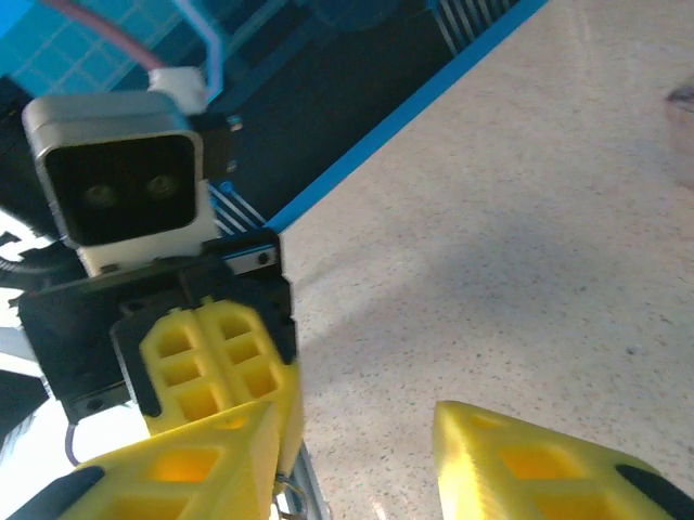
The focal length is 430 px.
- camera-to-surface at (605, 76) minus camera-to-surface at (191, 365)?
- 13.7in
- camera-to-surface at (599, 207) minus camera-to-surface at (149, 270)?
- 9.3in
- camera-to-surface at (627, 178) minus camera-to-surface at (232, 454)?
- 13.0in
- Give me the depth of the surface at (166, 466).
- 2.8in
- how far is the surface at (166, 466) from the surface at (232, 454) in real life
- 0.5in
